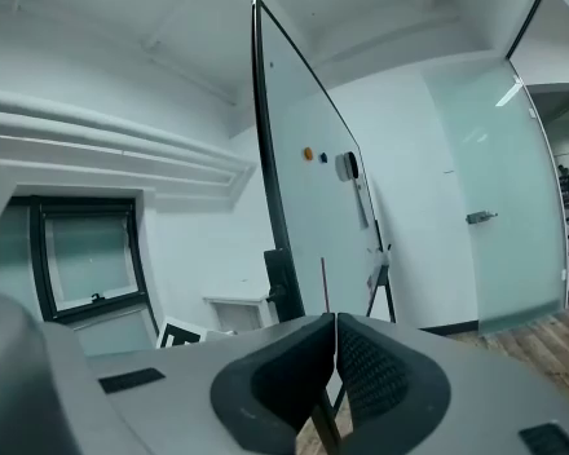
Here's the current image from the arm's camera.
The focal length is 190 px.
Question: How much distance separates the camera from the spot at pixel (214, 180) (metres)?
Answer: 2.306 m.

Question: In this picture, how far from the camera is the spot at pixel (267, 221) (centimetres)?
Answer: 220.3 cm.

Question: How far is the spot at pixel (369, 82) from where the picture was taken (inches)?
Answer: 56.4 in.

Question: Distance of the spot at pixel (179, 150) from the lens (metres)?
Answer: 1.639 m.

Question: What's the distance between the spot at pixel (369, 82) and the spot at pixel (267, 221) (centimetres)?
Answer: 177.5 cm.

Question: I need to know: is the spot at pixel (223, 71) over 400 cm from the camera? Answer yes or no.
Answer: No.

